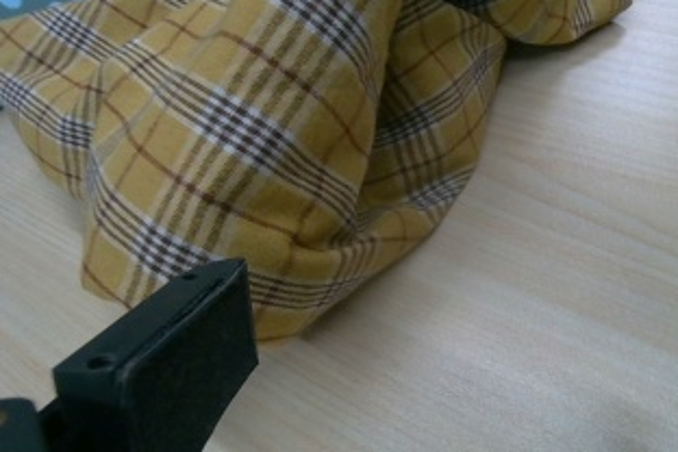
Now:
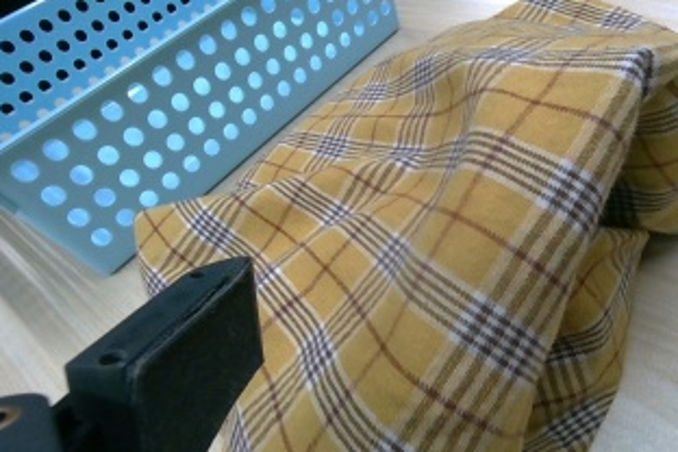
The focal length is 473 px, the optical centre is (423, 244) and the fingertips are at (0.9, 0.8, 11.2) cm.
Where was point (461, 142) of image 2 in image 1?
out of view
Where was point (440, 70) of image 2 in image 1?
out of view
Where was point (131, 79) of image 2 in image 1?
out of view
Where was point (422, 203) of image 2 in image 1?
out of view
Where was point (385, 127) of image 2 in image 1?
out of view
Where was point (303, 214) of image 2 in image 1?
[167, 8]
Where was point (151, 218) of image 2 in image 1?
[2, 27]
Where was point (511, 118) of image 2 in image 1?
out of view
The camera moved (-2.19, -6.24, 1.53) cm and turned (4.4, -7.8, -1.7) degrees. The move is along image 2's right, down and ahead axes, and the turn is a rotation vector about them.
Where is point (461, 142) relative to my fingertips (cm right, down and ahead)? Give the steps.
In image 1: out of view, so can't triangulate
Depth by eye ~ 12.1 cm
Right of the camera = (x - centre x) * depth / focal length = (461 - 423) * 12.1 / 473 = 1.0 cm
Down from the camera = (y - centre y) * depth / focal length = (142 - 244) * 12.1 / 473 = -2.6 cm
Offset = (right, down, depth) - fingertips = (1.0, -2.6, 12.1) - (0.9, 0.8, 11.2) = (0.1, -3.4, 0.9) cm
Would the fingertips close on that exact spot? no
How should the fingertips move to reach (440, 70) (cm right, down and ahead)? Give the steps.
In image 1: out of view, so can't triangulate
Depth by eye ~ 15.0 cm
Right of the camera = (x - centre x) * depth / focal length = (440 - 423) * 15.0 / 473 = 0.5 cm
Down from the camera = (y - centre y) * depth / focal length = (70 - 244) * 15.0 / 473 = -5.5 cm
Offset = (right, down, depth) - fingertips = (0.5, -5.5, 15.0) - (0.9, 0.8, 11.2) = (-0.4, -6.3, 3.8) cm
Would the fingertips close on that exact spot? no
